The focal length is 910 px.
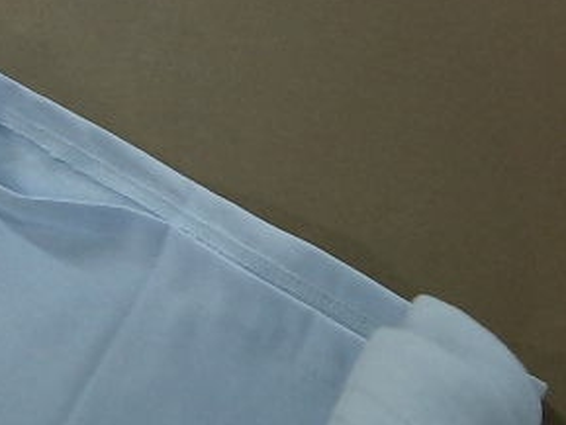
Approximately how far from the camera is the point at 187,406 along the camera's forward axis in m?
0.332

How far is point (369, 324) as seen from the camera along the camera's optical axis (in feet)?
1.075

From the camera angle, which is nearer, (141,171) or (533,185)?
(533,185)

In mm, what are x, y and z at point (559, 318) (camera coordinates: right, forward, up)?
(92, 318, -36)

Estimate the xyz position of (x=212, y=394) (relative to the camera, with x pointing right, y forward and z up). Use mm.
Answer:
(-26, 331, -67)

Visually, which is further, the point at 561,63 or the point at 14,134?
the point at 14,134

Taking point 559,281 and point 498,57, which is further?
point 498,57

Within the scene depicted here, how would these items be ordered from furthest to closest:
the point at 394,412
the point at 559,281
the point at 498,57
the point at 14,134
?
the point at 14,134 → the point at 498,57 → the point at 559,281 → the point at 394,412

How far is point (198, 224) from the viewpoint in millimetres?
346

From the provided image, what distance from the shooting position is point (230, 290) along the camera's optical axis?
33.9 cm

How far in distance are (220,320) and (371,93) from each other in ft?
0.337

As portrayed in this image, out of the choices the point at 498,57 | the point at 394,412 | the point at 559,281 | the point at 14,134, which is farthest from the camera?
the point at 14,134

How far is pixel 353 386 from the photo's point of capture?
261 mm

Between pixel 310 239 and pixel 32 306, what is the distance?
113mm

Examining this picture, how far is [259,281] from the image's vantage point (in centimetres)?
33.8

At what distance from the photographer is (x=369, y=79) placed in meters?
0.349

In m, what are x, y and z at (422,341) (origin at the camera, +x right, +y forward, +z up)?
(0.039, 0.261, -0.036)

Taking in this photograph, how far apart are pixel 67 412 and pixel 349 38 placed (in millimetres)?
180

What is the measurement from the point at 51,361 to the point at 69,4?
0.151 m

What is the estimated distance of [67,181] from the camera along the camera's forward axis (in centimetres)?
36.0

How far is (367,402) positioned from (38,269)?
0.161 metres

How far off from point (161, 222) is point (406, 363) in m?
0.130

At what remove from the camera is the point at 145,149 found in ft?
1.178
